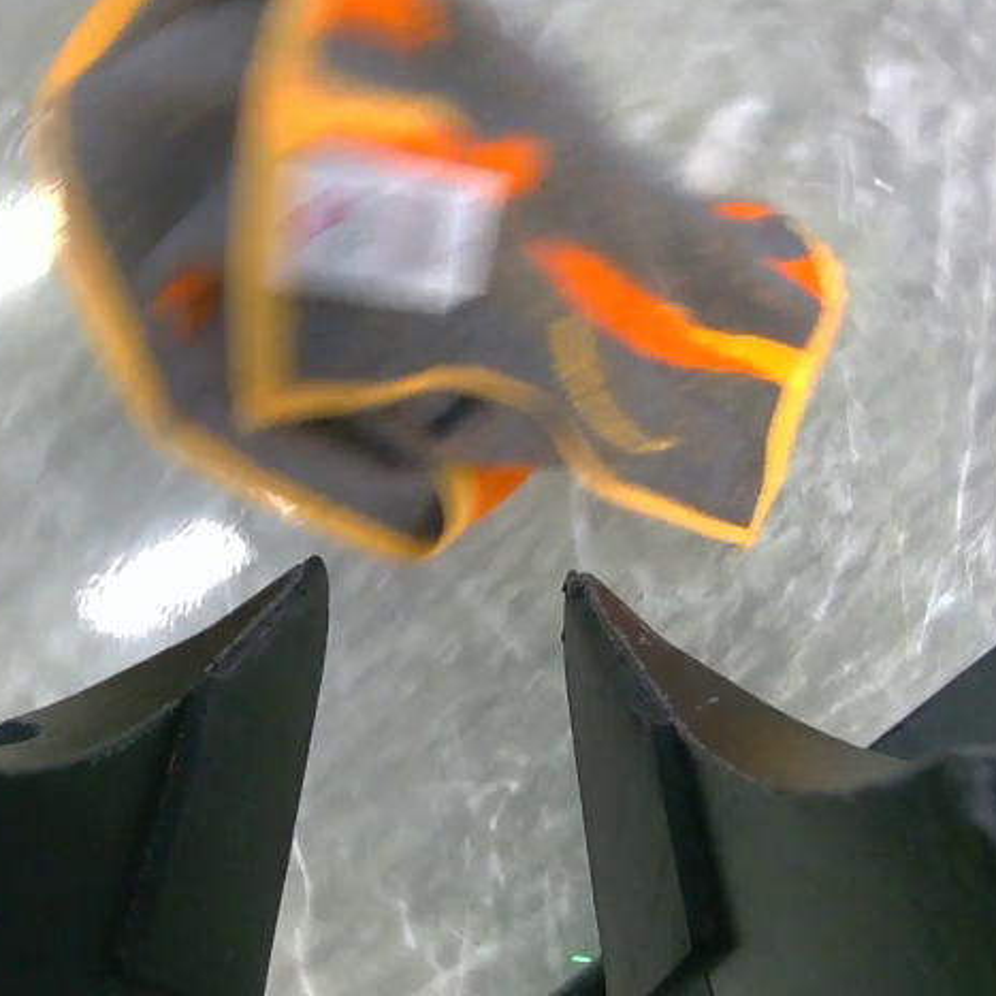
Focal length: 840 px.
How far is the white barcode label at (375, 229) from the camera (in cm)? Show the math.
True size ≈ 5.1 cm
Opposite edges: (288, 217), (493, 246)
Apparent size = √((493 − 288)² + (246 − 217)²) = 207 px
Distance from the camera = focal length × true size / apparent size = 840 × 5.1 / 207 = 20.7 cm
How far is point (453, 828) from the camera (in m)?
0.341
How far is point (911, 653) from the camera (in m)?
0.413
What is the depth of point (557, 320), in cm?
22.9
